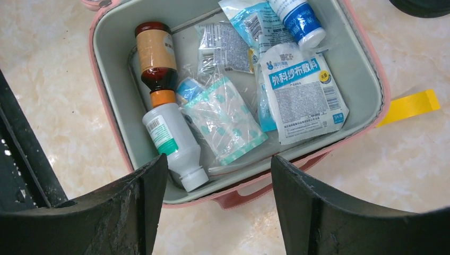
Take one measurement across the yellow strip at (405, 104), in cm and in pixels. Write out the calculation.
Real span: about 2.5 cm
Edges: (403, 97), (409, 117)
Span in pixels = sqrt((409 - 403)^2 + (117 - 97)^2) = 21 px
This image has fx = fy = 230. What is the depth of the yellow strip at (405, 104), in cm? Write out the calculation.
Distance = focal length * real span / span in pixels = 230 * 2.5 / 21 = 27.4 cm
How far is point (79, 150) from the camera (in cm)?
31.4
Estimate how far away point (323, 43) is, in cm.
25.2
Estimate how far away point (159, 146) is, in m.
0.252
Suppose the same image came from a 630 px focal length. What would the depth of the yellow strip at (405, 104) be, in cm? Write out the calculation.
Distance = focal length * real span / span in pixels = 630 * 2.5 / 21 = 75.0 cm
